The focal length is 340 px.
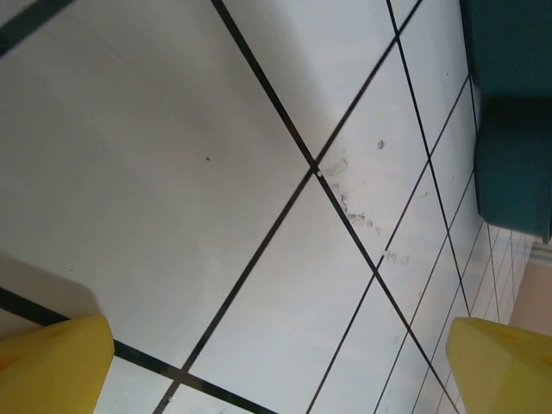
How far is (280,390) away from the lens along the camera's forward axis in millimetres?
165

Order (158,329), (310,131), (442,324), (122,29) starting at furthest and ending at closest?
(442,324) → (310,131) → (158,329) → (122,29)

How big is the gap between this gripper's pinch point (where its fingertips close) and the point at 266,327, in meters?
0.058

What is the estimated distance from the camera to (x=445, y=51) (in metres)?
0.244

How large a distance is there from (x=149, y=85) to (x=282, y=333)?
0.119 m

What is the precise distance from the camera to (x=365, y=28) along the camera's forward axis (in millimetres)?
167

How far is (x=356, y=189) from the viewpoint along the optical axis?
0.610ft

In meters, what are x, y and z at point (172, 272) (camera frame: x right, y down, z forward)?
(-0.033, 0.021, 0.110)

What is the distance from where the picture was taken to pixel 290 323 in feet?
0.530

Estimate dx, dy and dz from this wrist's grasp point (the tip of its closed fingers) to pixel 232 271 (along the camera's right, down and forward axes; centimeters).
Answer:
(-1.7, -1.1, 3.6)

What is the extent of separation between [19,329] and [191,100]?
0.076 meters

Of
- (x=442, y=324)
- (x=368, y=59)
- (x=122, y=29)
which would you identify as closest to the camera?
(x=122, y=29)

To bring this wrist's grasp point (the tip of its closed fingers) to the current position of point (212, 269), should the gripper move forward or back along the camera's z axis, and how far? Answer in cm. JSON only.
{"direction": "forward", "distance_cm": 2.9}

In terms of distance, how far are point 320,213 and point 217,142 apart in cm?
6.9

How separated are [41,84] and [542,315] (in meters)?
1.009

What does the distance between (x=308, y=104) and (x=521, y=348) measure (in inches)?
4.37

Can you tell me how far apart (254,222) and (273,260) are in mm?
22

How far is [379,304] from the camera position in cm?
23.3

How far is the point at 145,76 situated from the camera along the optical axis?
9.4 cm

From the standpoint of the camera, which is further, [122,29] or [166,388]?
[166,388]

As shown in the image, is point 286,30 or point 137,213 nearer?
point 137,213

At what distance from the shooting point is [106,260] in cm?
9.5

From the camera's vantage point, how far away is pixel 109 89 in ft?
0.289

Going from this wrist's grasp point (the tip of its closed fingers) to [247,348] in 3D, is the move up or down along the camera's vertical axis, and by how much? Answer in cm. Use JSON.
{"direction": "down", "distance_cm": 2.4}

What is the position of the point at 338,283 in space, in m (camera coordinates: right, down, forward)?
(0.035, 0.041, 0.188)

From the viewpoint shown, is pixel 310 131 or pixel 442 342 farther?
pixel 442 342

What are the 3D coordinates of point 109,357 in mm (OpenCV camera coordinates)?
(-46, 41, 93)
